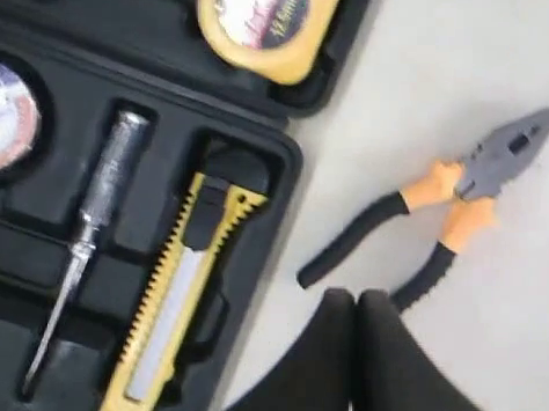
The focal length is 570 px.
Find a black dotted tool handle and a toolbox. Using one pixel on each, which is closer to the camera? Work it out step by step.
Black dotted tool handle: pixel (390, 206), depth ~ 28.4 cm
Toolbox: pixel (89, 20), depth ~ 25.0 cm
Comparison: 25.0 < 28.4
Closer to the camera: toolbox
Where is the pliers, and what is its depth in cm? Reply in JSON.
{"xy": [473, 180], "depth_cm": 28.3}
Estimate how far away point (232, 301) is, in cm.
26.9
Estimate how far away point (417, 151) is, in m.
0.294
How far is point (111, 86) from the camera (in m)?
0.257
